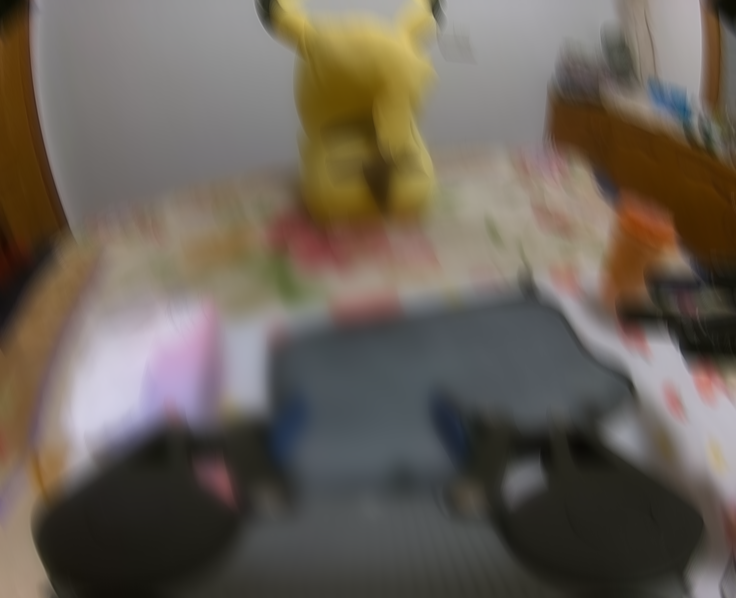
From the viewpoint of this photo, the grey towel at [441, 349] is 0.295 metres away.
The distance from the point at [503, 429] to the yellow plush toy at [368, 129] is 0.480 metres.
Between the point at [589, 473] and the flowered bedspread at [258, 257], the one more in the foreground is the point at [589, 473].
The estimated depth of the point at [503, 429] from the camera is 0.089 metres.
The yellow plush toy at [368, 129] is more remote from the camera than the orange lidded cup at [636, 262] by 0.175 metres.
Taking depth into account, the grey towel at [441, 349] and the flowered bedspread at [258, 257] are 0.315 metres apart.
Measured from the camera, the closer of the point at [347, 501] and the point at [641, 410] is the point at [347, 501].
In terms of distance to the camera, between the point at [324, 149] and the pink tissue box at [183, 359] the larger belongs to the point at [324, 149].
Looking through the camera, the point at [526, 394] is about 0.244 metres away.
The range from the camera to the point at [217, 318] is 0.282 metres.
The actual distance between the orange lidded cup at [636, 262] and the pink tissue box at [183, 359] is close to 0.427 metres.
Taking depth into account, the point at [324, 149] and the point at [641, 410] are 0.534 metres apart.
